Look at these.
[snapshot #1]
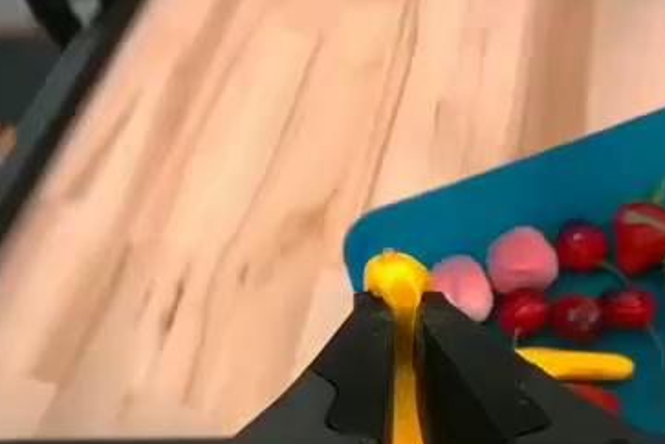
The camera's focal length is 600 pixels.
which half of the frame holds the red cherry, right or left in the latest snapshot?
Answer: right
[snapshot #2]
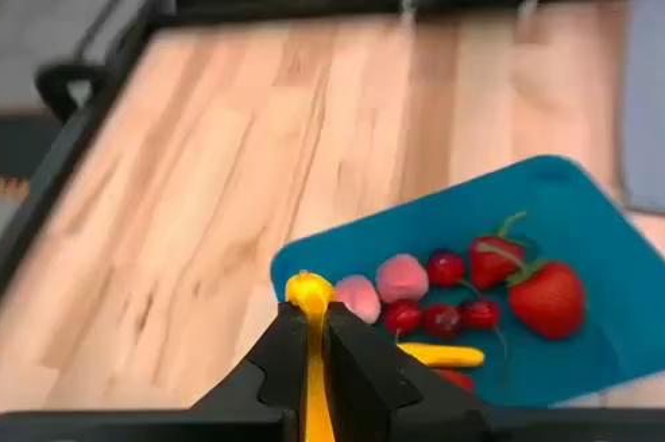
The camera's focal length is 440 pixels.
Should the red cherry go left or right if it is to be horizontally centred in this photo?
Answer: left
